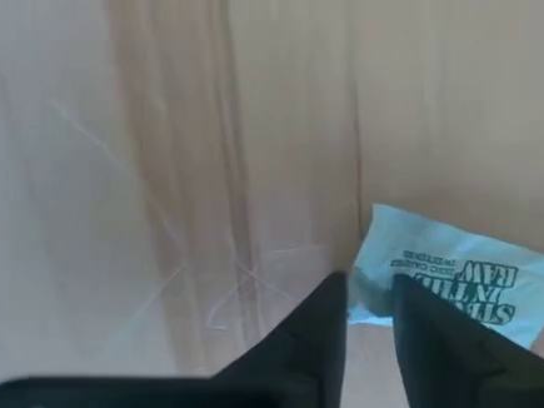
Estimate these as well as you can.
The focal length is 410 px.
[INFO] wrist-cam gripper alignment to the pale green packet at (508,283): 32 mm to the right, 9 mm up
